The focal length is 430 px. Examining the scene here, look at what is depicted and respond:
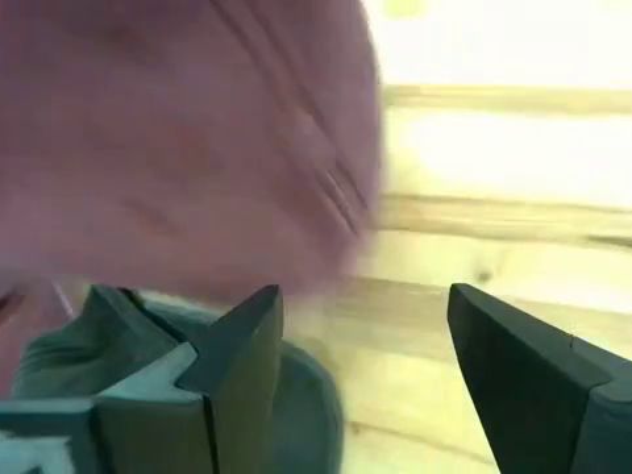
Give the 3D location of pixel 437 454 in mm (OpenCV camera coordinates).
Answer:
(69, 124, 239)

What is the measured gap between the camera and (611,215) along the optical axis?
239mm

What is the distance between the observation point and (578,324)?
23.3 centimetres

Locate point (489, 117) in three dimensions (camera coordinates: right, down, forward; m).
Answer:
(0.109, -0.075, 0.264)

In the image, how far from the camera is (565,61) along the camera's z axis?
10.12 inches

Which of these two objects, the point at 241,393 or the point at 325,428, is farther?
the point at 325,428

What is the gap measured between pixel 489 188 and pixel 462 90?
0.214 ft

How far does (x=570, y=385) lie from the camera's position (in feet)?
0.194

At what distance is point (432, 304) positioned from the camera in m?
0.252

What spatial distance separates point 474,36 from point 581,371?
268 mm

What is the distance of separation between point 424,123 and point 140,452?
0.262 m

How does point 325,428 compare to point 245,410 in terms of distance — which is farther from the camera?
point 325,428

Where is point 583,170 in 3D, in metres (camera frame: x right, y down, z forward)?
(0.160, -0.040, 0.247)

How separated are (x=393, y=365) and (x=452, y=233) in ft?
0.285

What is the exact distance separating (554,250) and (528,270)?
0.75 inches

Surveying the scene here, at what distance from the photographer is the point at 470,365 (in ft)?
0.302

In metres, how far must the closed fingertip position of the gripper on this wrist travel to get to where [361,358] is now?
0.160

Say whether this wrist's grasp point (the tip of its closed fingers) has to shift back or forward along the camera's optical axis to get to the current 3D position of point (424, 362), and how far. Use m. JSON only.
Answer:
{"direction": "forward", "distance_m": 0.140}

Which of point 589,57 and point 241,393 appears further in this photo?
point 589,57

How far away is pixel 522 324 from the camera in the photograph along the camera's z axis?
0.258 feet

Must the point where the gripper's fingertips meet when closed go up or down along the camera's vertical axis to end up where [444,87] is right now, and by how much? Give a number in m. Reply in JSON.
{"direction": "up", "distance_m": 0.114}

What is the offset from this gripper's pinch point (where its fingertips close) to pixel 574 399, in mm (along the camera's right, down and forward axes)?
(21, 4, -50)

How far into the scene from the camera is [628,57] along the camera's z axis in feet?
0.814

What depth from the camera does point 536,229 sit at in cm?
24.9

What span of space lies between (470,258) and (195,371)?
21.9cm
